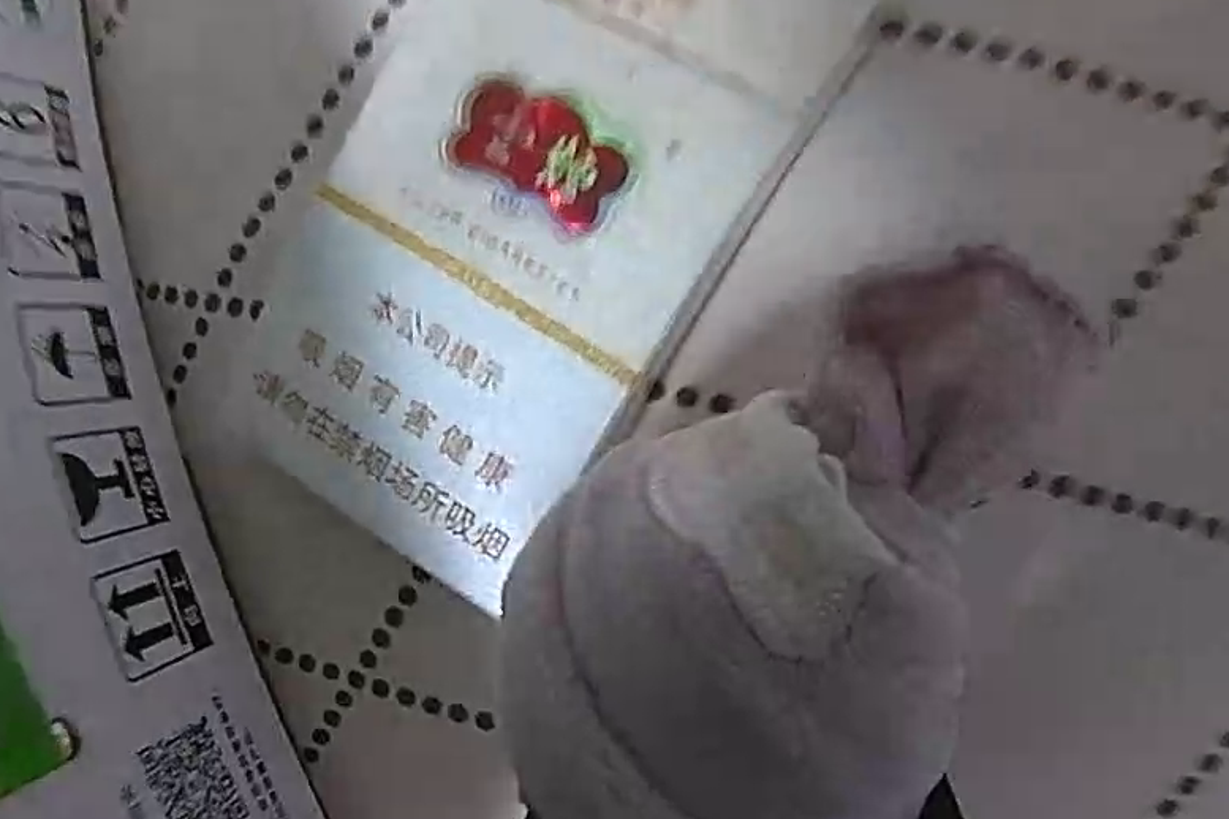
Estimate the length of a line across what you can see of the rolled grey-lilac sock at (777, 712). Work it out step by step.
Real size ≈ 4.6 cm
Endpoints: (501, 653), (949, 749)
Size in pixels = √((949 − 501)² + (749 − 653)²) = 458 px
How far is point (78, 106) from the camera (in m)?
0.117
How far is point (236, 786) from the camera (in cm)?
12.2
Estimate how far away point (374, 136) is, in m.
0.120
